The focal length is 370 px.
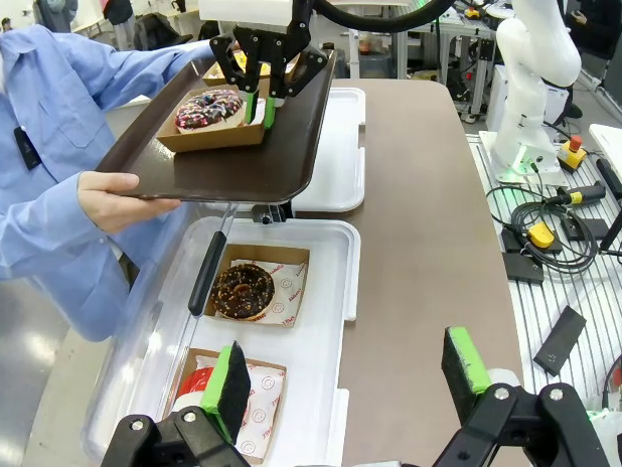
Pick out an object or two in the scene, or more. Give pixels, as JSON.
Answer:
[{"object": "person", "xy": [40, 192]}]

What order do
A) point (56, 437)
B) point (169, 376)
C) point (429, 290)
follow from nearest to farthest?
point (169, 376), point (429, 290), point (56, 437)

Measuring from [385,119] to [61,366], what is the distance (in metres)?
1.71

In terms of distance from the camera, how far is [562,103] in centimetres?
173.3

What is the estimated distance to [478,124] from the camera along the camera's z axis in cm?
226.2

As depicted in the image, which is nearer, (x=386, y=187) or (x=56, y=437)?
(x=386, y=187)

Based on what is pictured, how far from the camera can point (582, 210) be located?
0.77m

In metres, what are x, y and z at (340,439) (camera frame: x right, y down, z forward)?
(0.035, 0.240, 0.377)

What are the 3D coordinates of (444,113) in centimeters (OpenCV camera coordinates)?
(33.8, -30.6, 84.9)

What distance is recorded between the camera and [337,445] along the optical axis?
1.224ft

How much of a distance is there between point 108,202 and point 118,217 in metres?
0.02

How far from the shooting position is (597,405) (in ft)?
1.50

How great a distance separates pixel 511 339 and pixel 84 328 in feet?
2.38

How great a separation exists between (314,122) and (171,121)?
0.640 feet

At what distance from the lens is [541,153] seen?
0.83 metres

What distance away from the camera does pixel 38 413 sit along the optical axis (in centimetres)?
118.1

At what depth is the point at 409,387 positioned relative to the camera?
434mm

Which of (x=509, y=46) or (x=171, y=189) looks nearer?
(x=171, y=189)
